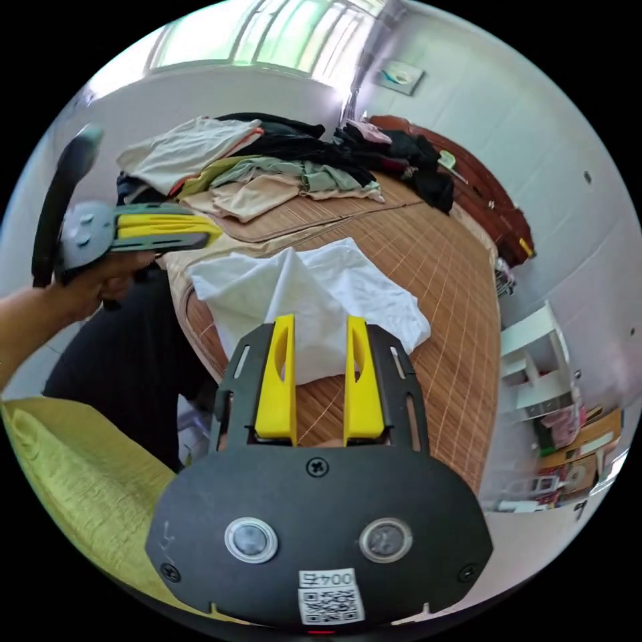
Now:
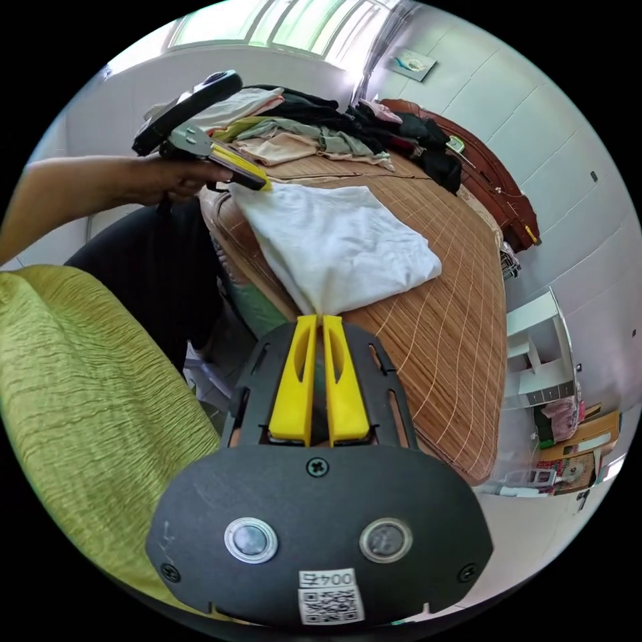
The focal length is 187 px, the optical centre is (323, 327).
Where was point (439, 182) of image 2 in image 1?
[431, 204]
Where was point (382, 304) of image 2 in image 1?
hidden
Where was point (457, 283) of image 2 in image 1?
[448, 336]
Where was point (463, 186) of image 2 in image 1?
[455, 204]
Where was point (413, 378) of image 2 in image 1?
hidden
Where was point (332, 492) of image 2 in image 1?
on the gripper
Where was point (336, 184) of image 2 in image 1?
[319, 238]
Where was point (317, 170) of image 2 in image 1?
[298, 220]
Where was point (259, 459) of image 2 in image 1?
on the gripper
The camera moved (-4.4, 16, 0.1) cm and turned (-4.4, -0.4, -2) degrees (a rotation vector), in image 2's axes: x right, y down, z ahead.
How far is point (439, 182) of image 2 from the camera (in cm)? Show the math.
Match in image 1: (431, 204)
Lens distortion: too large to triangulate
Depth by eye ≈ 121.9 cm
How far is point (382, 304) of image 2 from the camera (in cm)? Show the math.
Match in image 1: hidden, so can't triangulate
Depth by eye ≈ 35.0 cm
